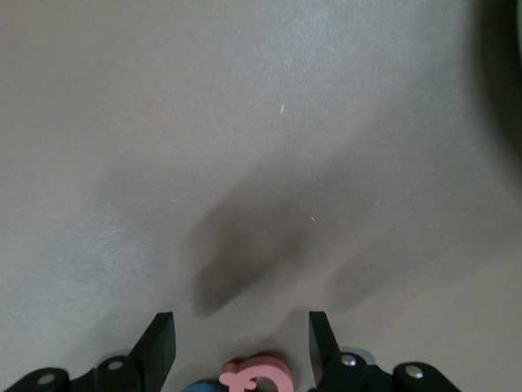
The distance from the camera to point (382, 308) comes out to 17cm.
Point (376, 104) sits 15cm from the camera.
The distance from point (317, 155) to point (68, 246) is 13cm.
